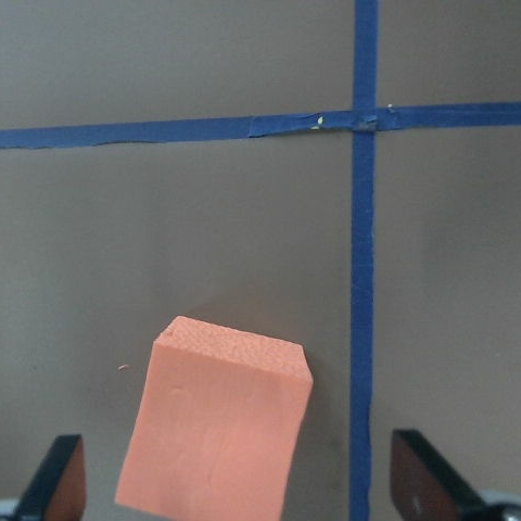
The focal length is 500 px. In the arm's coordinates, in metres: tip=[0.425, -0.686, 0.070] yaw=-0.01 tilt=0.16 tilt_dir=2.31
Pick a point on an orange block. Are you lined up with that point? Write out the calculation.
Orange block: pixel (227, 393)
Going straight down, the gripper lands at: (235, 428)
Error right in the image ≈ -0.003 m
Error up in the image ≈ 0.012 m
Image right, in the arm's axes = (cos(yaw), sin(yaw)) = (cos(-0.01), sin(-0.01)) = (1.000, -0.010)
Image up, in the arm's axes = (-sin(yaw), cos(yaw)) = (0.010, 1.000)
Move = error right × image right + error up × image up = -0.003 × (1.000, -0.010) + 0.012 × (0.010, 1.000) = (-0.003, 0.012) m
New position = tip + move = (0.425, -0.686) + (-0.003, 0.012) = (0.422, -0.674) m
Length of the move = √((-0.003)² + 0.012²) = 0.012 m
Lined up (within 0.02 m)? 0.012 < 0.02, so yes
